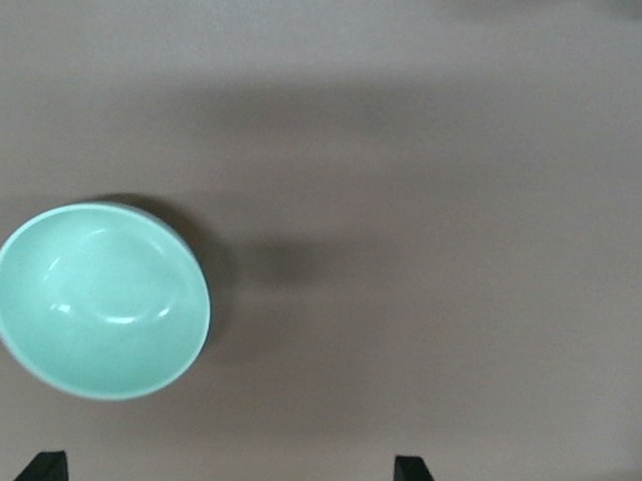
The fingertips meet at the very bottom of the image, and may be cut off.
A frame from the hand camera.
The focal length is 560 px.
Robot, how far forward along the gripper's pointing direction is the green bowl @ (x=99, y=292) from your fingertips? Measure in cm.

23 centimetres along the approach axis.

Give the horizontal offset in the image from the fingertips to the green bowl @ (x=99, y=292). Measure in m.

About 0.11 metres left.

